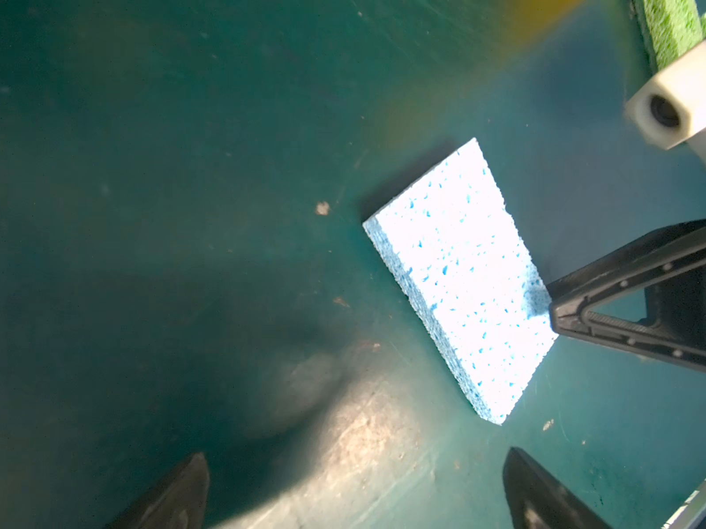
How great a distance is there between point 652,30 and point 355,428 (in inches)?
15.76

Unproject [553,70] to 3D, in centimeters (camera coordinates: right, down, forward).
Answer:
(14.1, -12.7, 21.7)

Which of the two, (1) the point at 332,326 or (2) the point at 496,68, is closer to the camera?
(1) the point at 332,326

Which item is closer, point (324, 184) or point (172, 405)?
point (172, 405)

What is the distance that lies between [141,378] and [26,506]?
0.136ft

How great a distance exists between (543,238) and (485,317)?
0.087 metres

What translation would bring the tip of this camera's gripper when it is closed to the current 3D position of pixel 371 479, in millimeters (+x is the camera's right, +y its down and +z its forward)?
(9, 34, 38)

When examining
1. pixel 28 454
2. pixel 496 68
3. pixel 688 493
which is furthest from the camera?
pixel 688 493

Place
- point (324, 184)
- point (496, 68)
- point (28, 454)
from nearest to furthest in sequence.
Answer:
point (28, 454)
point (324, 184)
point (496, 68)

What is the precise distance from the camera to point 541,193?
0.200 m

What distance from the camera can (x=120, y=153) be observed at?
10.2 cm

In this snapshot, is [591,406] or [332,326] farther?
[591,406]

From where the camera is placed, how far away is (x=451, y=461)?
5.81 inches

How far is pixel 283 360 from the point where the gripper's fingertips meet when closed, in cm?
4.4

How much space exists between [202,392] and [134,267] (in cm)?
4.6

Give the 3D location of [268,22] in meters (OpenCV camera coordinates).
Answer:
(-0.034, -0.093, 0.129)

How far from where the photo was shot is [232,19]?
0.122 m

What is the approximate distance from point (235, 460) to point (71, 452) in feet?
0.160

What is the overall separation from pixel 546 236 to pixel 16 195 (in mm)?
253

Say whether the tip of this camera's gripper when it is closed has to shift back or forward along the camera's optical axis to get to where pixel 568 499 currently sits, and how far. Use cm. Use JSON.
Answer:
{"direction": "back", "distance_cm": 2.5}

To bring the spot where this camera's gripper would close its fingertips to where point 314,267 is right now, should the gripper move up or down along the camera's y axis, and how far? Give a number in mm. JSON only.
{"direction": "up", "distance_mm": 55}

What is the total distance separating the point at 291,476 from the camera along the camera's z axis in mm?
114

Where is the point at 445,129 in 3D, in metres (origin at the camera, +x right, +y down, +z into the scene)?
(0.051, -0.068, 0.167)

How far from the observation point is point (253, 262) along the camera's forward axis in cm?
11.6

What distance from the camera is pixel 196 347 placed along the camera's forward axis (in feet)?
0.344

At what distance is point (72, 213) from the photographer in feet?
0.311

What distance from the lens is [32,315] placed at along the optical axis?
0.288 feet
